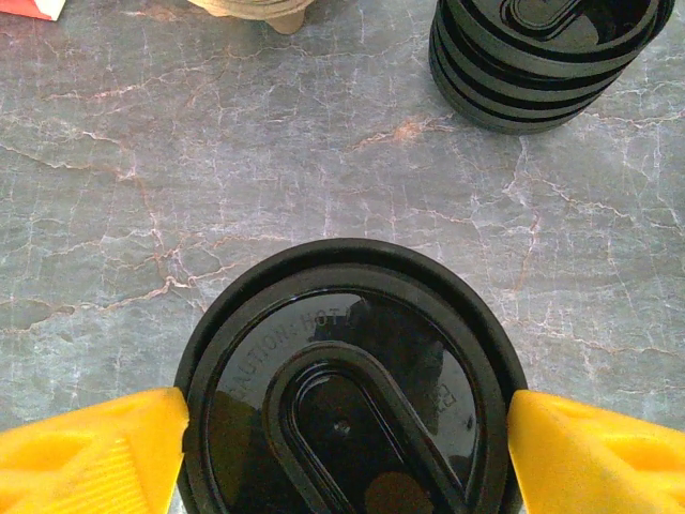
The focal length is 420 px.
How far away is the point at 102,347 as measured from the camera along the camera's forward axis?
220mm

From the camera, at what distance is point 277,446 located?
3.48 inches

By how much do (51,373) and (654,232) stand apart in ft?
1.056

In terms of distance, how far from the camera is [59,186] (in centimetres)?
23.6

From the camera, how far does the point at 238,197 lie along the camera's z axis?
228 mm

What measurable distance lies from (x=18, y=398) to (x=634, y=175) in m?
0.344

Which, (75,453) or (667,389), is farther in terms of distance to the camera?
(667,389)

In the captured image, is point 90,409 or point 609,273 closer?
point 90,409

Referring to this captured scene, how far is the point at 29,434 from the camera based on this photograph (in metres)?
0.070

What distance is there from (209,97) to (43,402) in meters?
0.186

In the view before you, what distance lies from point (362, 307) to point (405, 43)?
0.196m

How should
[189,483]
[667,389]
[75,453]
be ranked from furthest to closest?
[667,389] > [189,483] > [75,453]

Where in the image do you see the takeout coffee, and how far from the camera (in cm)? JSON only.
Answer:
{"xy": [343, 407], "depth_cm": 9.0}

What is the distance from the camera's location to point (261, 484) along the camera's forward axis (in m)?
0.091

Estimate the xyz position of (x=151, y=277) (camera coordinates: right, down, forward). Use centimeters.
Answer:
(-10.5, 1.3, 22.4)

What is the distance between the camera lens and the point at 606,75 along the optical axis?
16.5 cm

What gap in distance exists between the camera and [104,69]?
0.246m

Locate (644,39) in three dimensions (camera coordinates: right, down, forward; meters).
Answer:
(0.113, -0.082, 0.158)
